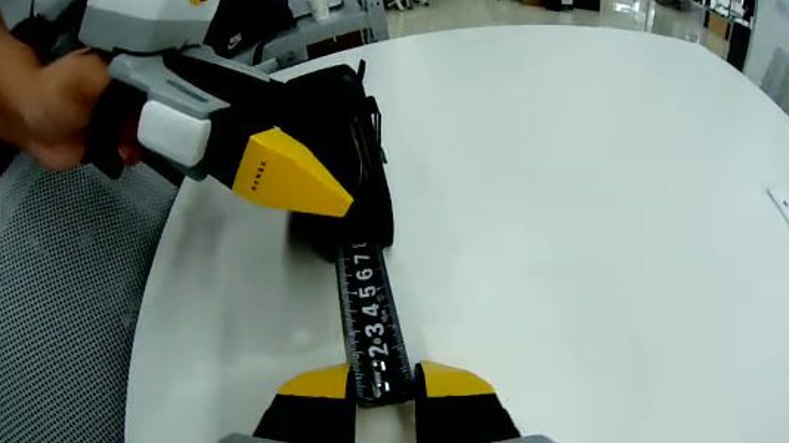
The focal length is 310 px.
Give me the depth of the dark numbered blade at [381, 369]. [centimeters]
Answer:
11.3
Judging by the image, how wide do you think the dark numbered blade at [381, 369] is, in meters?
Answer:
0.024
